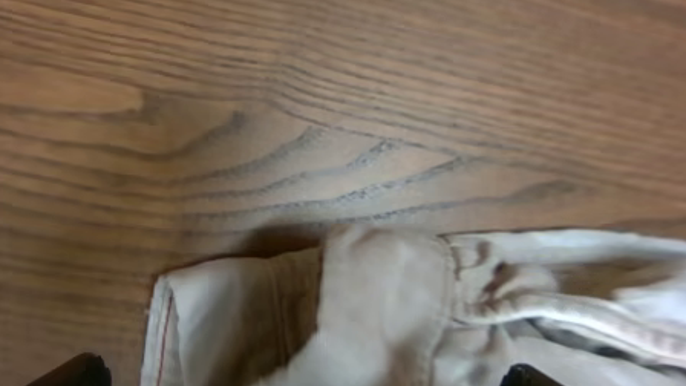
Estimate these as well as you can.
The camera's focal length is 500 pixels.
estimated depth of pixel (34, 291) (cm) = 17.8
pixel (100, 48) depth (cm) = 18.8
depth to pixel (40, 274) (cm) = 17.9
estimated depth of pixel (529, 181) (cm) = 22.3
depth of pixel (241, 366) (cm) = 18.2
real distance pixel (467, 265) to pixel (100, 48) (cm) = 17.1
